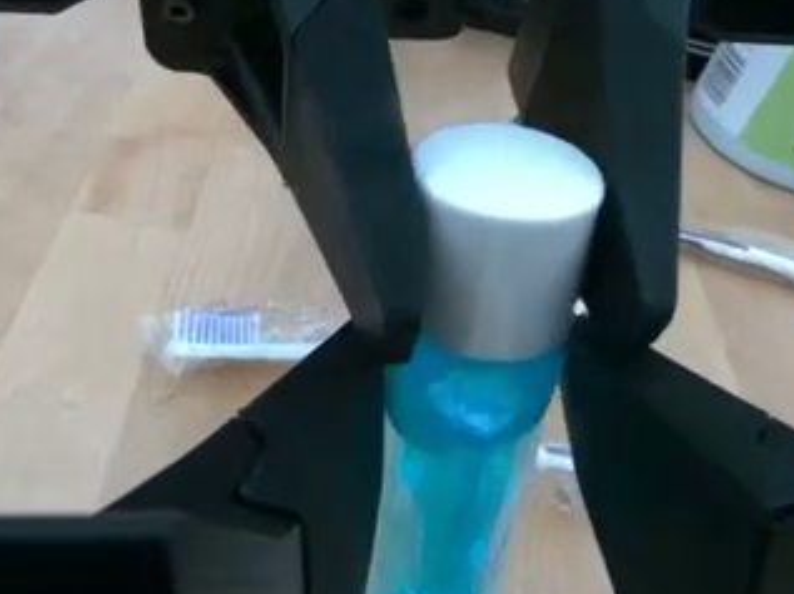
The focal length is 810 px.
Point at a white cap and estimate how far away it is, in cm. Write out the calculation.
Pixel: (514, 184)
Edges: (508, 124), (508, 359)
Span in the image = 359 - 124 = 235 px
Real span ~ 2.8 cm
Depth = focal length * real span / span in the image = 810 * 2.8 / 235 = 9.7 cm
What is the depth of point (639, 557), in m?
0.081
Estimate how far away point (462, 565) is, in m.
0.111
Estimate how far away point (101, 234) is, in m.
0.312
